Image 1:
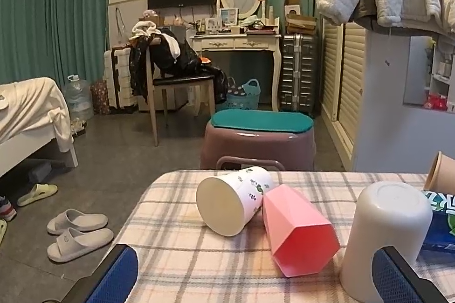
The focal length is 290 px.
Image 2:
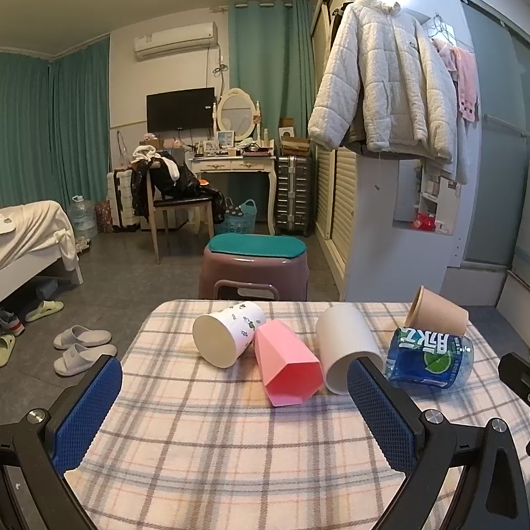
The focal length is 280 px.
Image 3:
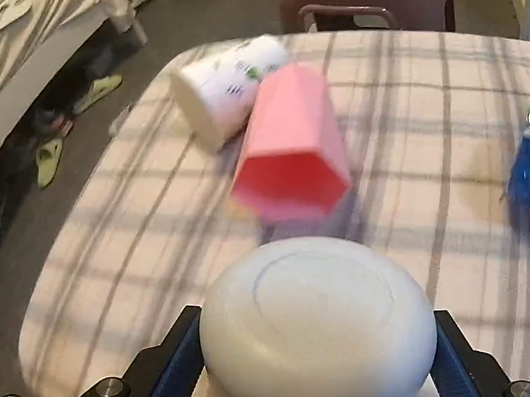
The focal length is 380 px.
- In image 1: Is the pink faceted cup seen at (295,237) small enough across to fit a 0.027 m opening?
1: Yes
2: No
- 2
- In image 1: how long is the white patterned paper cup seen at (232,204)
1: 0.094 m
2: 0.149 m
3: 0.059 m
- 1
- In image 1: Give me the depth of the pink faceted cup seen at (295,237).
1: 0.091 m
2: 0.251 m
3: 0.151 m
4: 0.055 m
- 2
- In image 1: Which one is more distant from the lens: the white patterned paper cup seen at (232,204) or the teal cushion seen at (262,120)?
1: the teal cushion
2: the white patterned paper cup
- 1
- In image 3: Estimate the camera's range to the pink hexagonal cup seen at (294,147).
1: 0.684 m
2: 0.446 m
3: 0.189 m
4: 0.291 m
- 3
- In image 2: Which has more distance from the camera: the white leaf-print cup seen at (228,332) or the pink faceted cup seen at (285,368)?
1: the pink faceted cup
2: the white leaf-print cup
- 2
